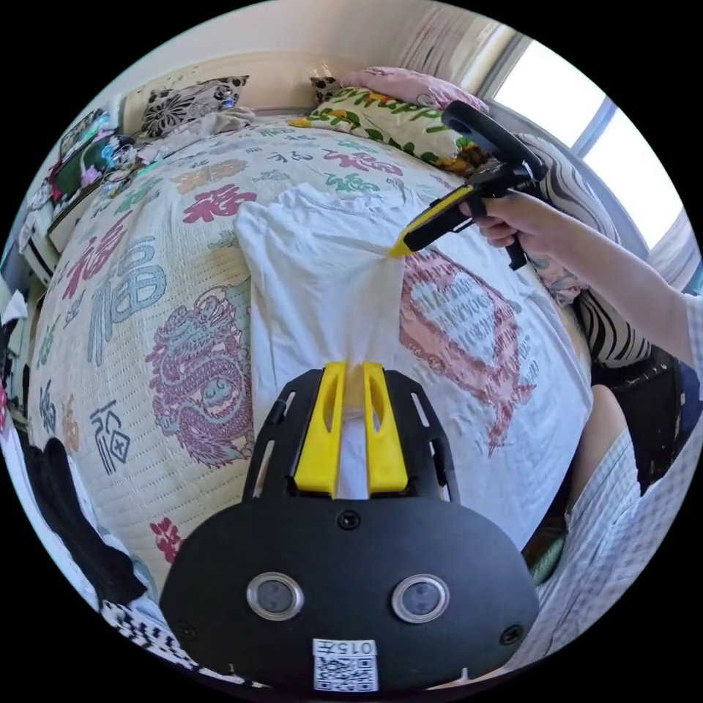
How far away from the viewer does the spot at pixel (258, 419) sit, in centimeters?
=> 18
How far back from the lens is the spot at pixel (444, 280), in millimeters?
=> 303
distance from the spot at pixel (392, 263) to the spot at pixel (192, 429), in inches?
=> 13
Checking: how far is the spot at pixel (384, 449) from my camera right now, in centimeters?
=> 7
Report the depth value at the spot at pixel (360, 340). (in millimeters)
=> 231
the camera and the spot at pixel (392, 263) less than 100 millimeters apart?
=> No.
